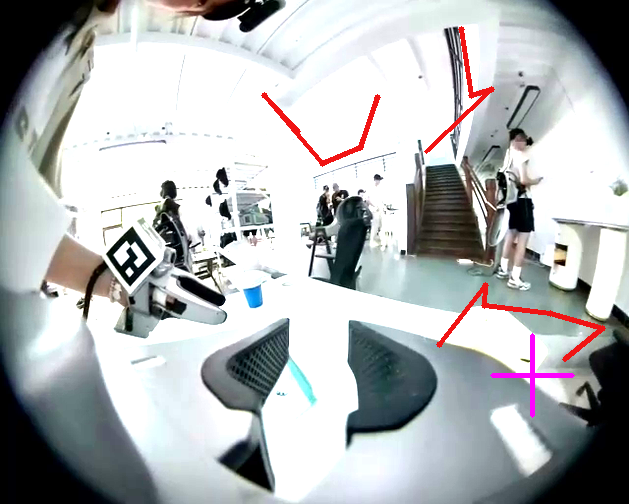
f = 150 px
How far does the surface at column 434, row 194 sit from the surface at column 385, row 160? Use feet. 8.2 feet
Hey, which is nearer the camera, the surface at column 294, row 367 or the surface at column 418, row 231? the surface at column 294, row 367
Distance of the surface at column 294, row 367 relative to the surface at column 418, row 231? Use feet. 10.4 feet
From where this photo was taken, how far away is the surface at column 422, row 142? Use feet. 13.3 feet
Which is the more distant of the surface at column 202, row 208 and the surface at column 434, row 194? the surface at column 202, row 208
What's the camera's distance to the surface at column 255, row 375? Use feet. 0.2 feet
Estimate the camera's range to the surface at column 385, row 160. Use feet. 15.8 feet
